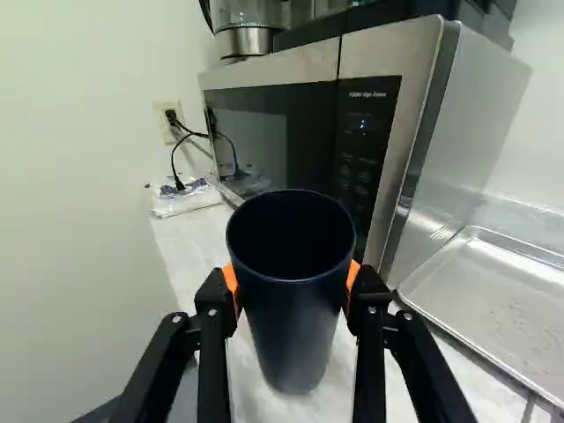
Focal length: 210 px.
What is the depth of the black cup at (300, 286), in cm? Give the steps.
Actual size ≈ 15.9 cm
Endpoints: (280, 190), (320, 377)
Size in pixels = √((320 - 280)² + (377 - 190)²) = 191 px
Depth = focal length × actual size / size in pixels = 210 × 15.9 / 191 = 17.5 cm
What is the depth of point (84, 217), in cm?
57.9
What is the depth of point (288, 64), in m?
0.246
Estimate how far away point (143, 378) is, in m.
0.089
